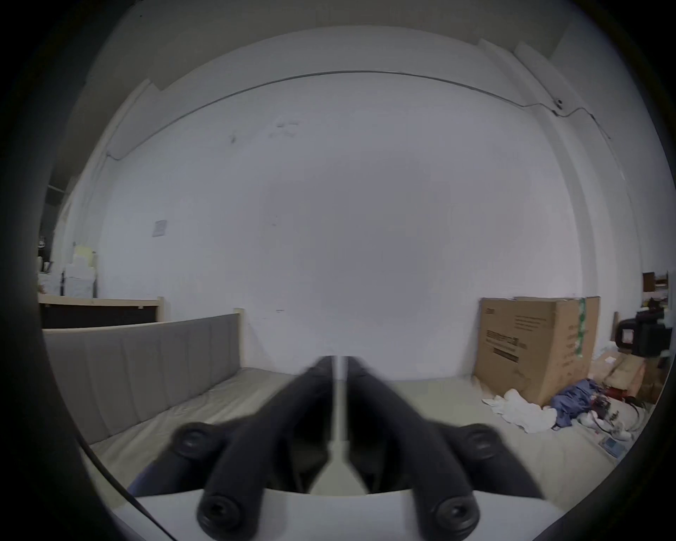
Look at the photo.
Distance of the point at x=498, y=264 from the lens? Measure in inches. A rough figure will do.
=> About 42 inches.
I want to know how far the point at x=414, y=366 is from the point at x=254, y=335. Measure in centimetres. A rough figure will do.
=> Around 103 centimetres, point to point.
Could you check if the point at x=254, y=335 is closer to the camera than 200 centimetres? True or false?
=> True.
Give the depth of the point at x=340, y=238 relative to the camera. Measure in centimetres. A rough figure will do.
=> Maybe 120 centimetres.
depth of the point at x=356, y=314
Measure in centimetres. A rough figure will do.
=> 114 centimetres.
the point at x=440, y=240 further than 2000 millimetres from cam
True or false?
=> False.
